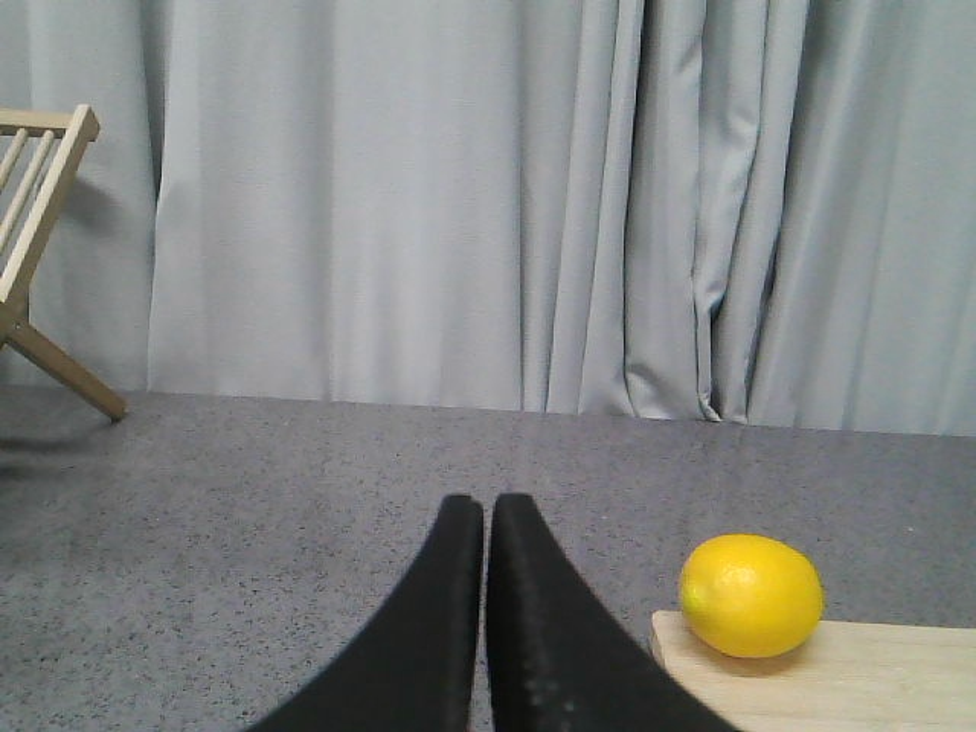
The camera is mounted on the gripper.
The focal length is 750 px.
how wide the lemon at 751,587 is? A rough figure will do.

around 8 cm

